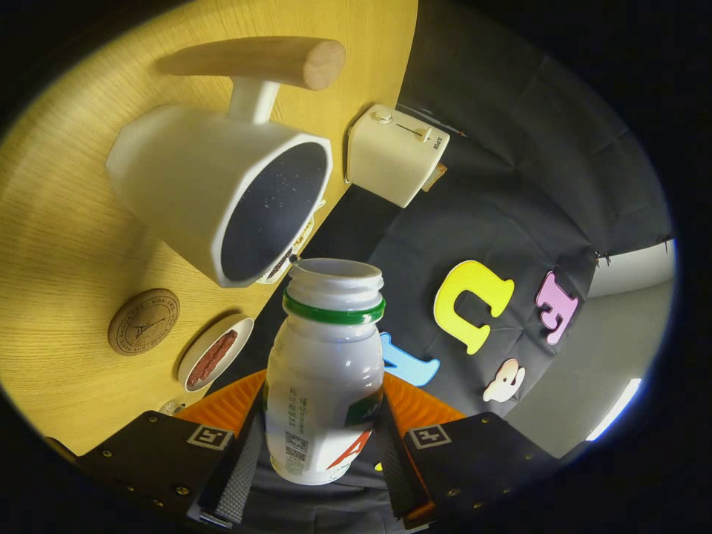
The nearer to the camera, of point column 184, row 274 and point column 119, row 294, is point column 119, row 294.
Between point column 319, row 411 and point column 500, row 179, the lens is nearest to point column 319, row 411.
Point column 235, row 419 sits seventy-two millimetres from the camera.
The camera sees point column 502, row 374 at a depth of seven hundred twenty-one millimetres.
